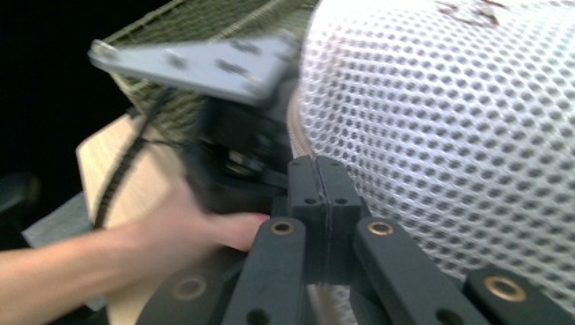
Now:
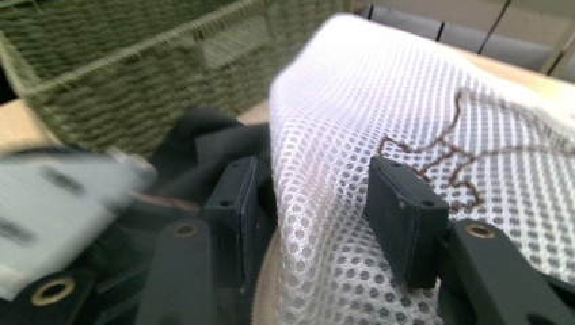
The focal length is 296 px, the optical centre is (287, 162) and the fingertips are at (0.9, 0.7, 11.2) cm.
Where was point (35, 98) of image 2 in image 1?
[137, 93]
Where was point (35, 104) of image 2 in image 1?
[138, 99]
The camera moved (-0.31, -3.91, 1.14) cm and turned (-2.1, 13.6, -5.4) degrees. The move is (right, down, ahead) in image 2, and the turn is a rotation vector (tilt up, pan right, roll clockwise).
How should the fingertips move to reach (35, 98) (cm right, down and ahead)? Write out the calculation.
Match in image 1: (137, 93)
Lens distortion: small
Without the rotation = (137, 93) rotated by (2.1, -13.6, 5.4) degrees = (42, 48)
Disparity in y = 48 - 98 = -50 px
Pixels from centre = 48 - 162 = -114 px
Depth = (focal length * move down - pixels from centre * move ahead) / disparity = (296 * (-3.91) - (-114) * 1.14) / (-50) = (-1157.36 - (-129.96)) / (-50) = -1027.4 / (-50) = 20.5 cm
Right of the camera ≈ -17.6 cm
Down from the camera ≈ -4.5 cm
From the fingertips = (right, down, depth) - fingertips = (-17.6, -4.5, 20.5) - (0.9, 0.7, 11.2) = (-18.5, -5.2, 9.3) cm
Would closing now pinch that exact spot? no
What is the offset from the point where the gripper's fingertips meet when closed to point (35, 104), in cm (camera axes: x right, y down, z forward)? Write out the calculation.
Match in image 1: (138, 99)
Lens distortion: small
Without the rotation = (138, 99) rotated by (2.1, -13.6, 5.4) degrees = (43, 56)
Disparity in y = 56 - 104 = -48 px
Pixels from centre = 56 - 162 = -106 px
Depth = (focal length * move down - pixels from centre * move ahead) / disparity = (296 * (-3.91) - (-106) * 1.14) / (-48) = (-1157.36 - (-120.84)) / (-48) = -1036.52 / (-48) = 21.6 cm
Right of the camera = (x - centre x) * depth / focal length = (35 - 287) * 21.6 / 296 = -18.4 cm
Down from the camera = (y - centre y) * depth / focal length = (104 - 162) * 21.6 / 296 = -4.2 cm
From the fingertips = (right, down, depth) - fingertips = (-18.4, -4.2, 21.6) - (0.9, 0.7, 11.2) = (-19.3, -4.9, 10.4) cm
Would closing now pinch that exact spot? no
